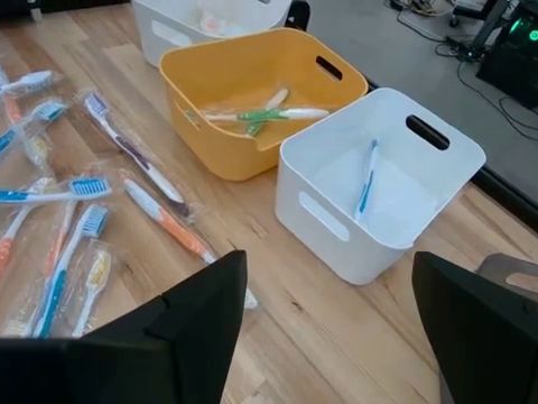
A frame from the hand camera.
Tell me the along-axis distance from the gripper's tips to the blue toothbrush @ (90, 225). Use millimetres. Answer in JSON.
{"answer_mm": 181}
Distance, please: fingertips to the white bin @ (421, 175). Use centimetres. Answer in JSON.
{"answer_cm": 35.2}
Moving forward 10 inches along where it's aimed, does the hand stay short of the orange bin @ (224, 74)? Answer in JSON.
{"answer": true}
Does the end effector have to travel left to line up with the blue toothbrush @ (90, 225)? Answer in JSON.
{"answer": true}
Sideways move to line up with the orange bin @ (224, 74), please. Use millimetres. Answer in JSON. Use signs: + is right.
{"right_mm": -95}
